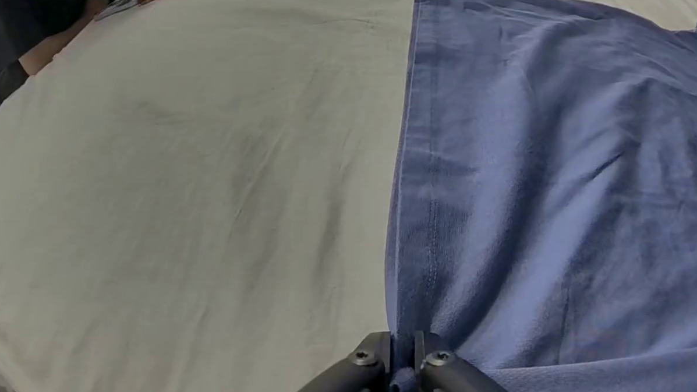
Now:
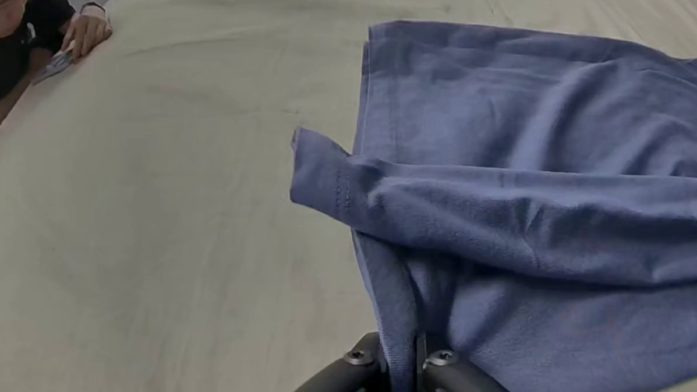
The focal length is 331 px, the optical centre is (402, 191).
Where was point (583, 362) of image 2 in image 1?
[575, 163]
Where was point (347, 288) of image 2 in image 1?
[409, 110]
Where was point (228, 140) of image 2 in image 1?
[315, 37]
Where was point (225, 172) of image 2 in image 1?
[315, 52]
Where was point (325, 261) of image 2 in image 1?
[393, 97]
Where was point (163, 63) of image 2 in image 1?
out of view
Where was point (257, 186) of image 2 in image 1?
[342, 60]
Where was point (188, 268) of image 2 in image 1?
[286, 101]
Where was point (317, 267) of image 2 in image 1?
[388, 100]
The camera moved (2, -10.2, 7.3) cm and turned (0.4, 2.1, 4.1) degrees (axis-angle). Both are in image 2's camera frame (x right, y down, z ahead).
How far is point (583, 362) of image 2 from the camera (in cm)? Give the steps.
Same point in image 1: (575, 163)
Lens distortion: too large to triangulate
Estimated depth ≈ 12.4 cm
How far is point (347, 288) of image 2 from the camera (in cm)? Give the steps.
Same point in image 1: (409, 110)
Lens distortion: small
Without the rotation = (409, 110) rotated by (-0.4, -2.1, -4.1) degrees = (391, 113)
Disparity in y = 113 − 288 = -175 px
Pixels from centre = 113 − 191 = -78 px
Depth = (focal length × move down − pixels from centre × move ahead) ÷ disparity = (331 × (-10.2) − (-78) × 7.3) ÷ (-175) = (-3376.2 − (-569.4)) ÷ (-175) = -2806.8 ÷ (-175) = 16.0 cm
